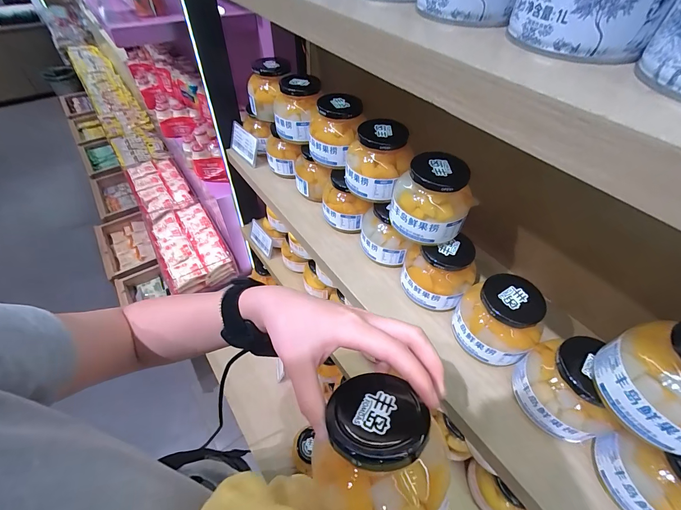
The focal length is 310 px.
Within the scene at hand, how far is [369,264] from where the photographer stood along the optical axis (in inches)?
18.59

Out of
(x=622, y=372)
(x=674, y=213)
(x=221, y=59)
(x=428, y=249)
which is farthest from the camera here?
(x=221, y=59)

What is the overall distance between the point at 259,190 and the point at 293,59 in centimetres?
34.6

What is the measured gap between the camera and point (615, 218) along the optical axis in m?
0.369

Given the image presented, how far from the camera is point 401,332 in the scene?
0.709ft

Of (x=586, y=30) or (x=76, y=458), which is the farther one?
(x=76, y=458)

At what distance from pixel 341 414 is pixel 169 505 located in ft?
0.486

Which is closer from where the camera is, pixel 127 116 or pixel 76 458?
pixel 76 458

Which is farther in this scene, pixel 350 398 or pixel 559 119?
pixel 350 398

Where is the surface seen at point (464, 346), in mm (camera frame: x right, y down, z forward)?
(148, 109, 375)

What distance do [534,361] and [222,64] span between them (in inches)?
28.61

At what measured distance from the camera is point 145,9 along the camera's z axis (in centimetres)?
56.8

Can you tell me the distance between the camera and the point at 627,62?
17.0 centimetres

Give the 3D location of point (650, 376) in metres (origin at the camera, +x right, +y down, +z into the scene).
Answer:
(0.233, 0.091, 0.236)

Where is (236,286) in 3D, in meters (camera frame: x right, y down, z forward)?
(-0.091, 0.028, 0.274)

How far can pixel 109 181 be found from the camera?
1552mm

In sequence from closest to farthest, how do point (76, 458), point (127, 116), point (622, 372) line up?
point (76, 458) < point (622, 372) < point (127, 116)

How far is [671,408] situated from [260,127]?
2.170 feet

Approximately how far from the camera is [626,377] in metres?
0.243

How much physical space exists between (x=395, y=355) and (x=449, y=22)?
228 mm

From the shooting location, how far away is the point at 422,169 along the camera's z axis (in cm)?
34.7

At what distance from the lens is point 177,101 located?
93.6 centimetres

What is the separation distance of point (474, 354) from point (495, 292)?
0.262 feet
